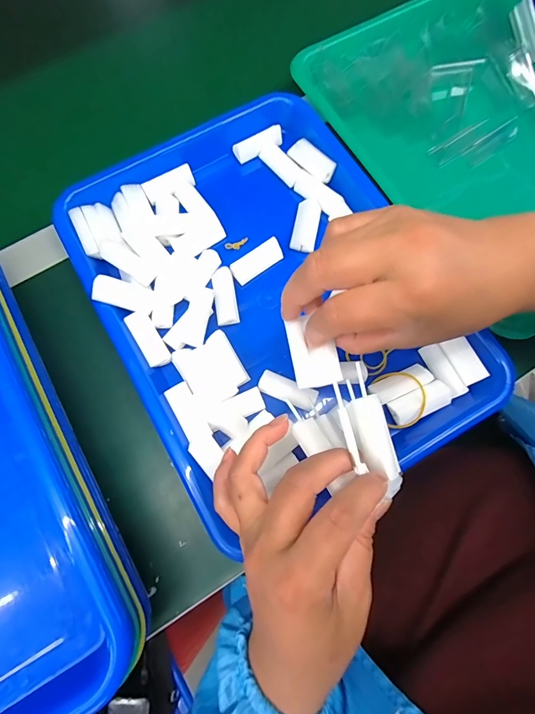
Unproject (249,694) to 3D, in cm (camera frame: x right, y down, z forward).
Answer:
(-0.9, 17.9, 19.2)

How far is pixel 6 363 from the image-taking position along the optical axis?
23.2cm

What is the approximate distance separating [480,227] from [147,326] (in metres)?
0.233

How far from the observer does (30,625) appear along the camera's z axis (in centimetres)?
21.8

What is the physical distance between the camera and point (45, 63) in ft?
4.163

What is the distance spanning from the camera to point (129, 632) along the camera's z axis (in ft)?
0.666

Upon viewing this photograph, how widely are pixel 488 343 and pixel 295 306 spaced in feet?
0.565

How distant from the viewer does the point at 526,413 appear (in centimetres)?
33.7

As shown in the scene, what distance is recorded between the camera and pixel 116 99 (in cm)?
135.9

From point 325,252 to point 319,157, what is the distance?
19.8 centimetres

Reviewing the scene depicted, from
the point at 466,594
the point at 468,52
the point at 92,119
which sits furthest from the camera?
the point at 92,119

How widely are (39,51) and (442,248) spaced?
67.80 inches

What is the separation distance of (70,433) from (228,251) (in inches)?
7.46

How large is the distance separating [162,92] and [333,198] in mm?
1322

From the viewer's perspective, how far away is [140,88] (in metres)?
1.314

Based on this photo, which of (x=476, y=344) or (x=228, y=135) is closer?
(x=476, y=344)

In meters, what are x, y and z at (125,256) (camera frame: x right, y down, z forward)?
(-0.117, -0.083, 0.299)

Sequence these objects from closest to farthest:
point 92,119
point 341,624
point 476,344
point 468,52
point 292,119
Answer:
point 341,624 < point 476,344 < point 292,119 < point 468,52 < point 92,119

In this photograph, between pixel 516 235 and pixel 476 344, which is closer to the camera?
pixel 516 235

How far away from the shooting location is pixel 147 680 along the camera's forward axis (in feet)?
1.631

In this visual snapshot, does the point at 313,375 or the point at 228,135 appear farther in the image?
the point at 228,135

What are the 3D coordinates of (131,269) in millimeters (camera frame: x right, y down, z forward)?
(-112, -72, 298)

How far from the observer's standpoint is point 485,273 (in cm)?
17.8
